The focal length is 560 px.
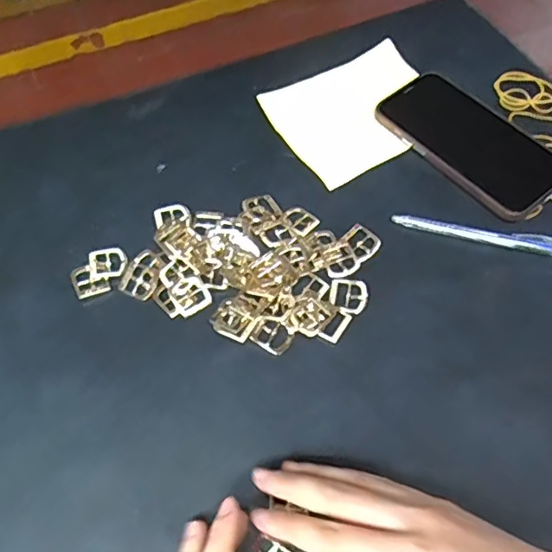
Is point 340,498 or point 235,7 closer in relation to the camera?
point 340,498

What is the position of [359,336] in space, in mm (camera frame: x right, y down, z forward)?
(59, 42, 392)

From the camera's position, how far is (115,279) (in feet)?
1.359

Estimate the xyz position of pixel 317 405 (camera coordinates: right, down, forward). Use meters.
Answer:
(0.027, 0.086, 0.370)

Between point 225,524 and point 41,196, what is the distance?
0.302 metres

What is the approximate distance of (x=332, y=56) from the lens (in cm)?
53.4

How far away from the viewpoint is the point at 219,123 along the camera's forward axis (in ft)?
1.625

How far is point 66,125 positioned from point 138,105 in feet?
0.218

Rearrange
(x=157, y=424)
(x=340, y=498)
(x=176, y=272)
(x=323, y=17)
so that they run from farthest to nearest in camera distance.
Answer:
(x=323, y=17) > (x=176, y=272) > (x=157, y=424) > (x=340, y=498)

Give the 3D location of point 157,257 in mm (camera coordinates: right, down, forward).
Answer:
(-88, -14, 418)

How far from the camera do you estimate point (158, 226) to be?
437 mm

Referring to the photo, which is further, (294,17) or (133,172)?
(294,17)

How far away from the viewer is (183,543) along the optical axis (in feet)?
1.032

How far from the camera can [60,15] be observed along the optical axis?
1775 mm

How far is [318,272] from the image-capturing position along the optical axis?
414mm

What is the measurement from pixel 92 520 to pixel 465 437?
0.768 feet

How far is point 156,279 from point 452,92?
307 millimetres

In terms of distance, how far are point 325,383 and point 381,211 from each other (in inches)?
5.83

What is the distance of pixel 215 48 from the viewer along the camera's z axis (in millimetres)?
1760

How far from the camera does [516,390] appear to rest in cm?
36.9

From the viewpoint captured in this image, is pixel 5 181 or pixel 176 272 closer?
pixel 176 272

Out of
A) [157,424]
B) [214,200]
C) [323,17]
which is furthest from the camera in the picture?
[323,17]

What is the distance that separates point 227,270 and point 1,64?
1459 millimetres
